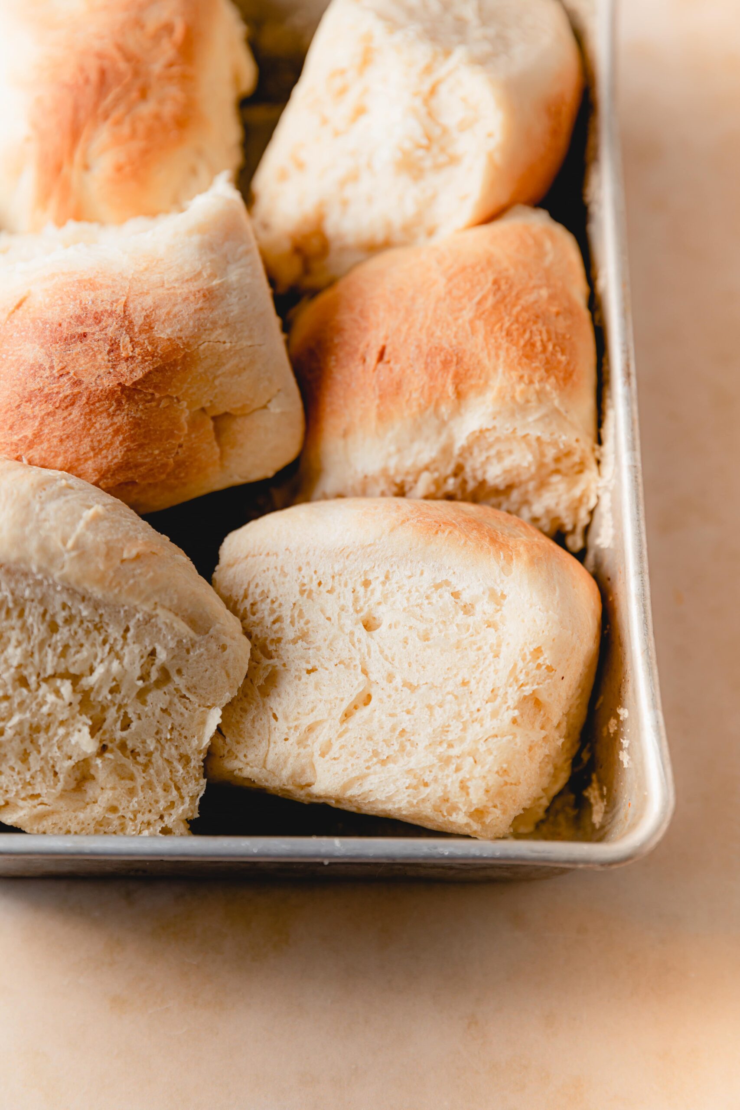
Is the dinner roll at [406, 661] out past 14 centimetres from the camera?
yes
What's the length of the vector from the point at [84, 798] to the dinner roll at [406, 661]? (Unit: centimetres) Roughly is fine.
6 centimetres
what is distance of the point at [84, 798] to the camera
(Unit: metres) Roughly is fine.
0.21 metres
